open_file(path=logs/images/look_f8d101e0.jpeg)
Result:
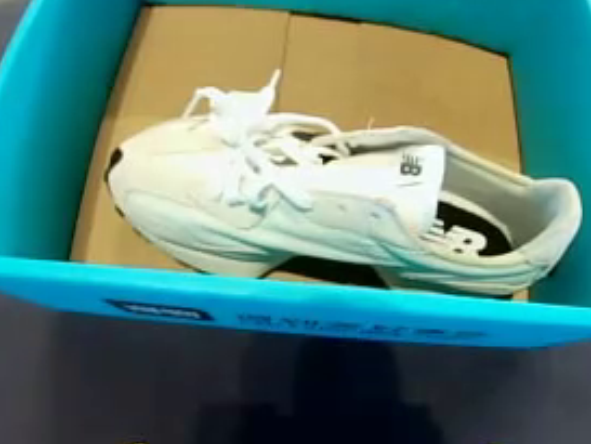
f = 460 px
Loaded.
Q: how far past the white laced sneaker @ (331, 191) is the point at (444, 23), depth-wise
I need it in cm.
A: Roughly 15.4 cm
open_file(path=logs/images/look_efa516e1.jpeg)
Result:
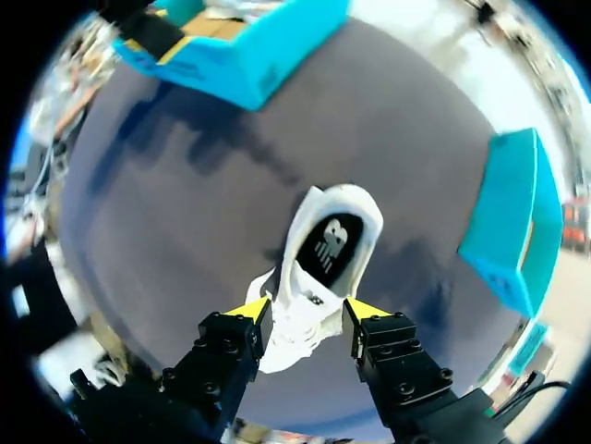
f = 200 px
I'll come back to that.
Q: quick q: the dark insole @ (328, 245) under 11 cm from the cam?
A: No
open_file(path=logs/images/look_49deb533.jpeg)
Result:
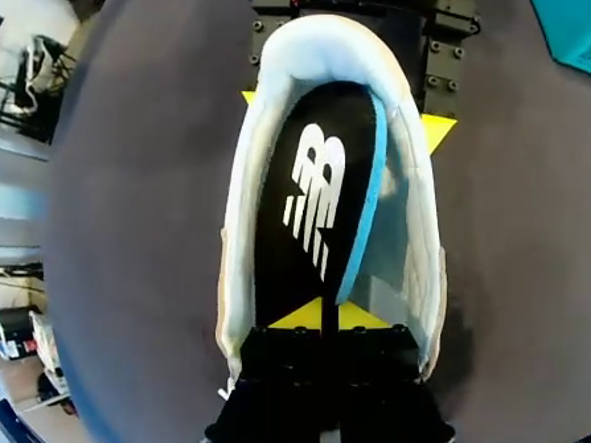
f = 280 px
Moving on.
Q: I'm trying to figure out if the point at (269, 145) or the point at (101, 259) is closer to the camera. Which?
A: The point at (269, 145)
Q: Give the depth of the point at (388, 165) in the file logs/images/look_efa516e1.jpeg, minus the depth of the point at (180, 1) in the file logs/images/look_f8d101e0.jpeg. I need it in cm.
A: -12.6 cm
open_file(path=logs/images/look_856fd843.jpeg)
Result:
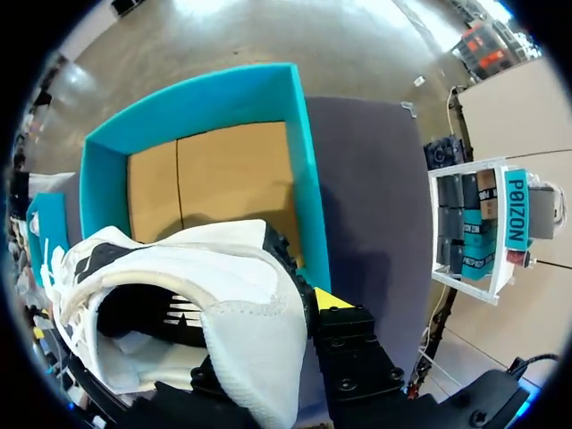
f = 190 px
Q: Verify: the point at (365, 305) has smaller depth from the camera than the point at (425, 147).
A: Yes
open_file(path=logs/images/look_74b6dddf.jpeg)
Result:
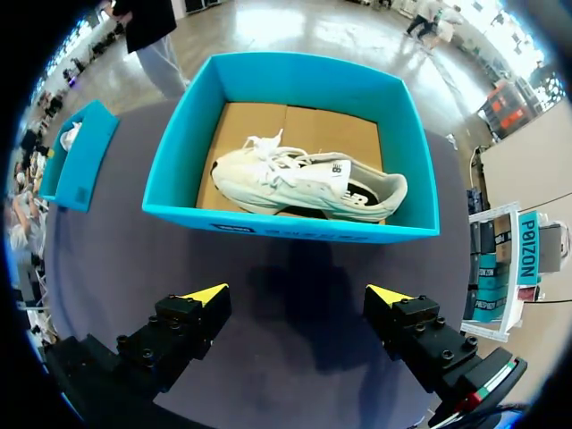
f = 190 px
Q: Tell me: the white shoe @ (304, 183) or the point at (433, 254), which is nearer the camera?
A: The white shoe @ (304, 183)
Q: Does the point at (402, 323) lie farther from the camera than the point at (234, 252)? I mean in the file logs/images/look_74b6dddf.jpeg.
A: No
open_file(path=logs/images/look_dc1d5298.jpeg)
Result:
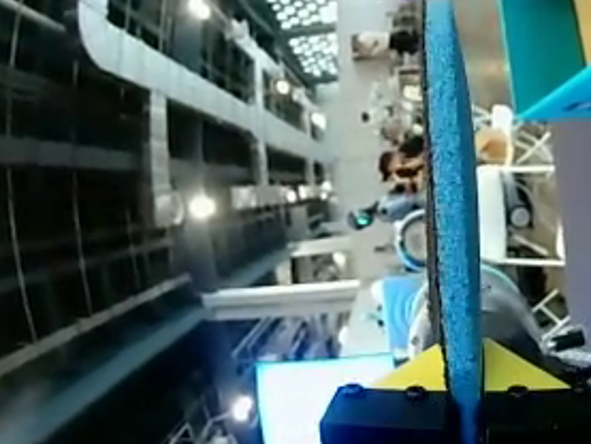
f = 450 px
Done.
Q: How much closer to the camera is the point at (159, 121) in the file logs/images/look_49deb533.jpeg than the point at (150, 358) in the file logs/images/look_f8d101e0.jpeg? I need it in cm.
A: 6.6 cm
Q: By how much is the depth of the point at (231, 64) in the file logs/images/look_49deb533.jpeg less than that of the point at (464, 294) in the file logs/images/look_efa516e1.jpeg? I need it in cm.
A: 8.3 cm
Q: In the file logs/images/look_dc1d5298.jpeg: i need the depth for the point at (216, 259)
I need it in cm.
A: Roughly 764.4 cm
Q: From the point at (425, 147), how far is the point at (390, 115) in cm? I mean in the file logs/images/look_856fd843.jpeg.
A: Roughly 118.5 cm
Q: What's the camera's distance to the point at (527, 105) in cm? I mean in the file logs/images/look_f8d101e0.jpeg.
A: Roughly 35.4 cm
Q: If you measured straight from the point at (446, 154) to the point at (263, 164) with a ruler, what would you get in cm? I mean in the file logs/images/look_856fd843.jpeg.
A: Roughly 133.7 cm
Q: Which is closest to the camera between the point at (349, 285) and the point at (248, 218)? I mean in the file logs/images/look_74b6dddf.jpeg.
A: The point at (248, 218)
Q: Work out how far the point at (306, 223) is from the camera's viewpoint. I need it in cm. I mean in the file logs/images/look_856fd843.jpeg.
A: Roughly 24.7 cm
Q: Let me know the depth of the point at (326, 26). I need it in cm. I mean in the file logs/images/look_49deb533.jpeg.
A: Roughly 7.2 cm
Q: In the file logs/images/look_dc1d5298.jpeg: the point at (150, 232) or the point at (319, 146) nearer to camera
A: The point at (150, 232)
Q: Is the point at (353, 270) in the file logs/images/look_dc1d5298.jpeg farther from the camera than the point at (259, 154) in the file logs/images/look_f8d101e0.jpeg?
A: Yes
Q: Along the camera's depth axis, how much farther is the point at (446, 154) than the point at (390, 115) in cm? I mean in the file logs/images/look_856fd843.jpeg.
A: Roughly 62.3 cm
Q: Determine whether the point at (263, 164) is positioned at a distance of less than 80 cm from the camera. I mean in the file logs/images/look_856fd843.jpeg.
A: Yes
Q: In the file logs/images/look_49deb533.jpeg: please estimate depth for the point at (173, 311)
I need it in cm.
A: Roughly 22.3 cm
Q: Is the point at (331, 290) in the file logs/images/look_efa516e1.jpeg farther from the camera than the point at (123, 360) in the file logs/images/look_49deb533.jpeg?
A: No
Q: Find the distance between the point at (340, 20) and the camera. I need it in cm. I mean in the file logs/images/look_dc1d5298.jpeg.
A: Roughly 691.6 cm
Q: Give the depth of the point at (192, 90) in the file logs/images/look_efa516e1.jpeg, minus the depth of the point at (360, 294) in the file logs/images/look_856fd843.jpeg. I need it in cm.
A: -12.2 cm
